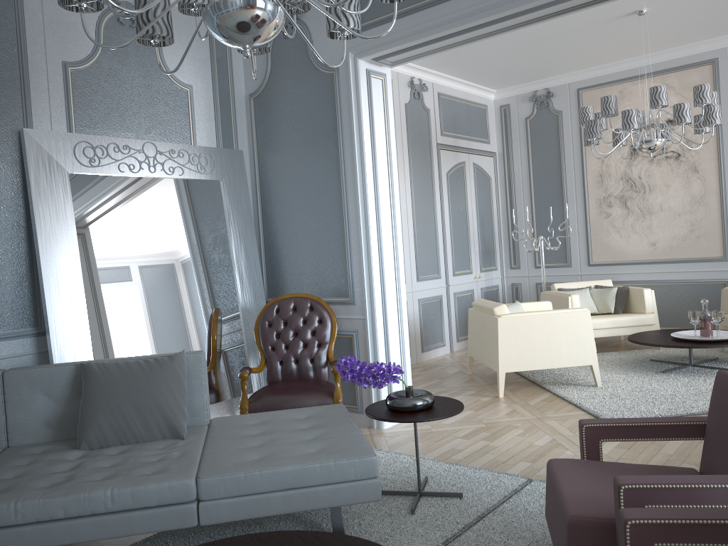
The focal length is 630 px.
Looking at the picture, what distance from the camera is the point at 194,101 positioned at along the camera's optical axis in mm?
4007

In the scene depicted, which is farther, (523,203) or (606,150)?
(523,203)

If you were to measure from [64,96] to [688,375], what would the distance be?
444 centimetres

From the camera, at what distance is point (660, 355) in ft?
17.5

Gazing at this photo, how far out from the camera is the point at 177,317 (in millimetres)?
3667

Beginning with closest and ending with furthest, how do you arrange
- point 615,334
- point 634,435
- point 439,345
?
point 634,435 < point 615,334 < point 439,345

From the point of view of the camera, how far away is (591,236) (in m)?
6.52

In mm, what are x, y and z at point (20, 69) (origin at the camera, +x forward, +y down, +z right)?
(3198, -977, -1744)

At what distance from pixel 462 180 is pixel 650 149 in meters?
2.11

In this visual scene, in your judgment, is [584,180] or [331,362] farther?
[584,180]

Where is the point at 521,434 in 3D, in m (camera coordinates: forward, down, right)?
(3.44, 0.94, 0.86)

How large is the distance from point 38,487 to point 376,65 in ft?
9.38

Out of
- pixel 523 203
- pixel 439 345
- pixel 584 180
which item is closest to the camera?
pixel 439 345

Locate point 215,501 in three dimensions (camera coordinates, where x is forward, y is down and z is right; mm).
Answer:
(2027, 770, -479)

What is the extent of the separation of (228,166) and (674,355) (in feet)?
12.9

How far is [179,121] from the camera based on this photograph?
12.8ft

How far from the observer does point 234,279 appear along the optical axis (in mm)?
4023

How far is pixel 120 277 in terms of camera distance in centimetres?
344

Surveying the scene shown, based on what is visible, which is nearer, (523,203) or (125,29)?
(125,29)

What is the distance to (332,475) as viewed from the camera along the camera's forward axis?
2.10m

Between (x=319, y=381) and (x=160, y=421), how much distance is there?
1297 millimetres

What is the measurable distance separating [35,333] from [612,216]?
5309 mm

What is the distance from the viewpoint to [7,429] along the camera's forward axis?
2.56m
